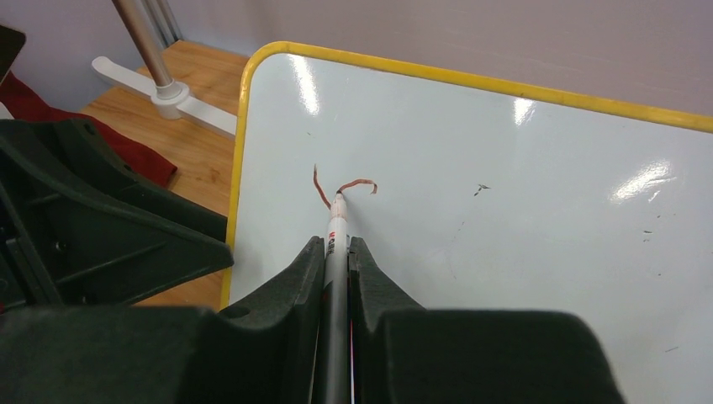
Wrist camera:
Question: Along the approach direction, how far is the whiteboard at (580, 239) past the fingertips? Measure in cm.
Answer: Approximately 1.3 cm.

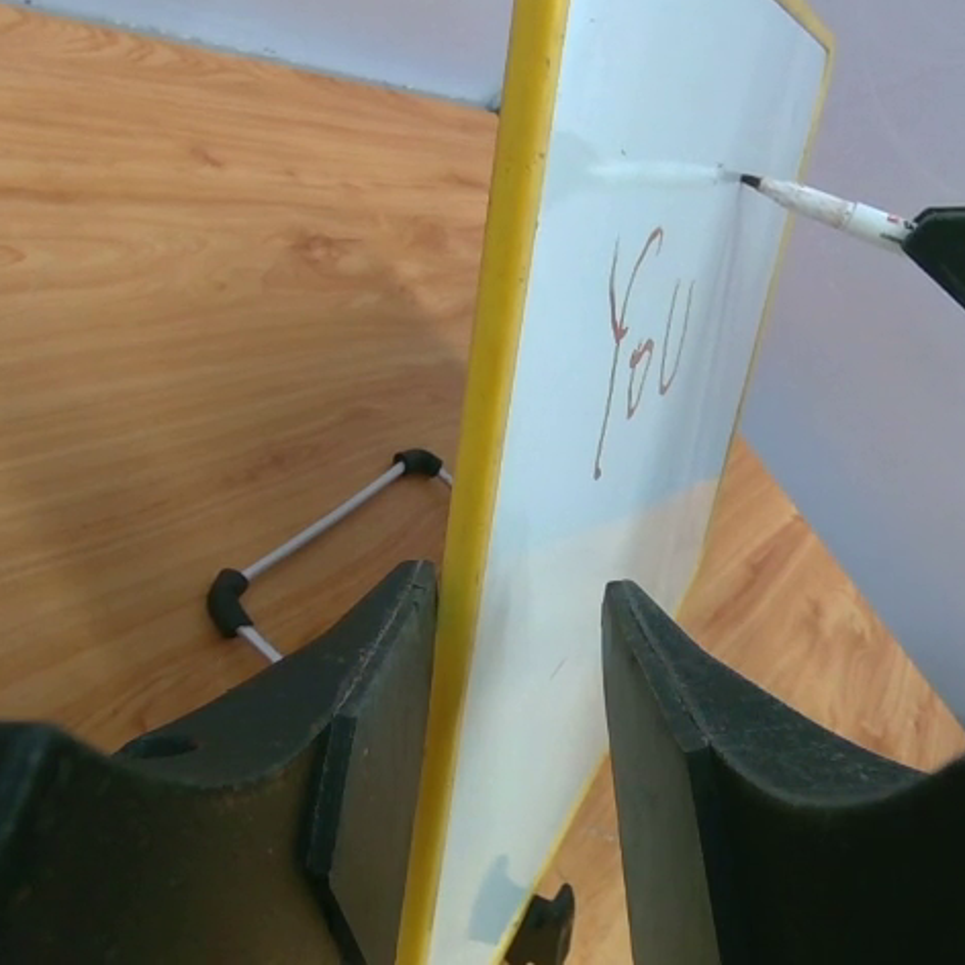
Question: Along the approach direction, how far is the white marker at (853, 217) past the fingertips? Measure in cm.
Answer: Approximately 14.7 cm.

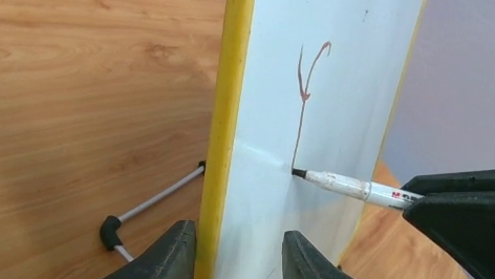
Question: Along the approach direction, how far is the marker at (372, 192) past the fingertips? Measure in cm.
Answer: Approximately 4.4 cm.

